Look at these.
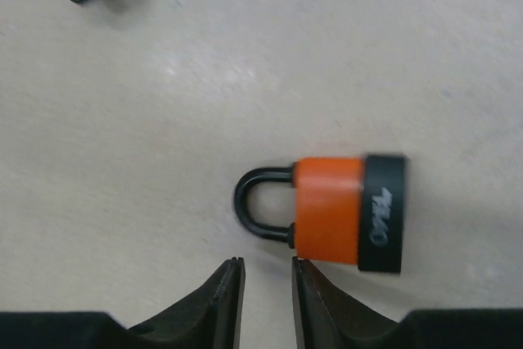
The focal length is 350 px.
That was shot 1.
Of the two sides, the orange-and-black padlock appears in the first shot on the right.
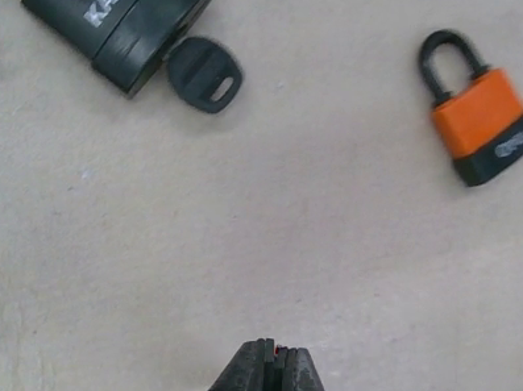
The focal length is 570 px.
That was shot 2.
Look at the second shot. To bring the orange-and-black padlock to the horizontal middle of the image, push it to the left.
